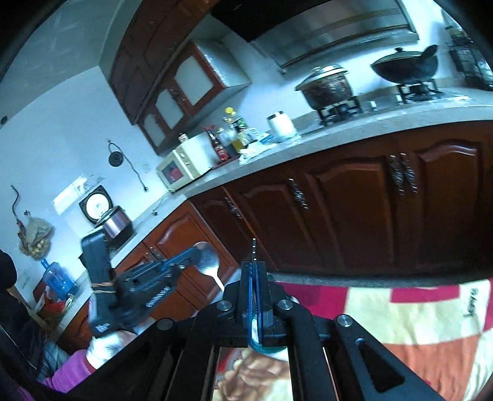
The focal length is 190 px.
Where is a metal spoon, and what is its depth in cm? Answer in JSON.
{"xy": [208, 265], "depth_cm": 26.9}
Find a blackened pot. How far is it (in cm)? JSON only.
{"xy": [327, 87], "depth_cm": 53.4}
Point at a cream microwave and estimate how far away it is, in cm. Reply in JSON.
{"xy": [194, 156], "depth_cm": 127.2}
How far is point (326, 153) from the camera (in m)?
0.566
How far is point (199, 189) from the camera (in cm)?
107.1
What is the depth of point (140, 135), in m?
1.477
